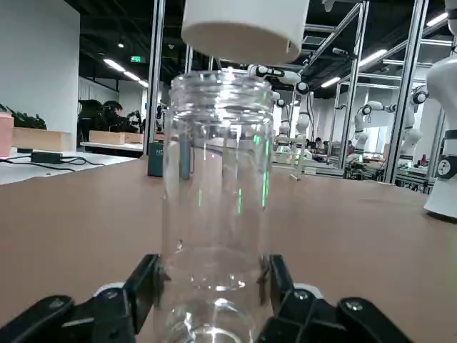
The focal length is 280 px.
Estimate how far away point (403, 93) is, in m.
1.30
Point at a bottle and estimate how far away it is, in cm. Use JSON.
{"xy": [215, 298], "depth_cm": 12.8}
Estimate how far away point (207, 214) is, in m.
0.12
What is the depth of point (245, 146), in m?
0.12
